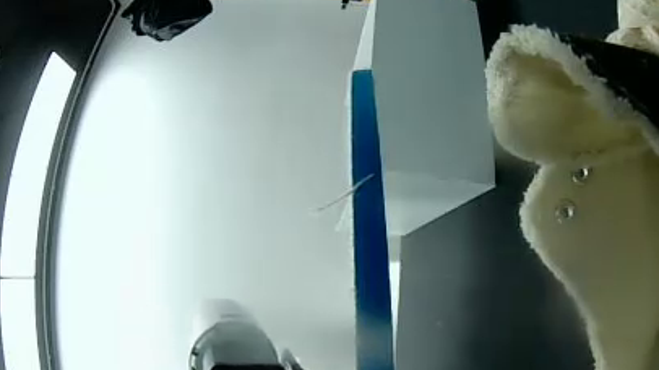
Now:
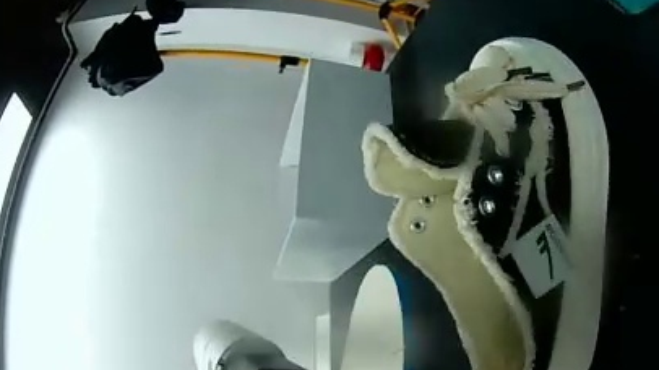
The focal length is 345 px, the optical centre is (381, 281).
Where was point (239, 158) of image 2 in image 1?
[300, 96]
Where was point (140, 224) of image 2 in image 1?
[194, 167]
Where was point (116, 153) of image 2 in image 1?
[166, 97]
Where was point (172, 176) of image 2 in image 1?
[228, 116]
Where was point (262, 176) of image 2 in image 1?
[325, 114]
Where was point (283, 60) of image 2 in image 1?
out of view
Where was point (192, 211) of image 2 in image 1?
[250, 152]
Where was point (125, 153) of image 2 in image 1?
[177, 96]
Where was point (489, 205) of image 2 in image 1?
out of view
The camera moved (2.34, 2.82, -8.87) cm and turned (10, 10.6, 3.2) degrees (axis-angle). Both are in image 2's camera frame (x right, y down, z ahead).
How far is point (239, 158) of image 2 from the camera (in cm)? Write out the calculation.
Match in image 1: (300, 96)
Lens distortion: too large to triangulate
Depth by eye ≈ 154.8 cm
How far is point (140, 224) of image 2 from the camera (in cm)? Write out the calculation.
Match in image 1: (194, 167)
Lens distortion: too large to triangulate
Depth by eye ≈ 130.4 cm
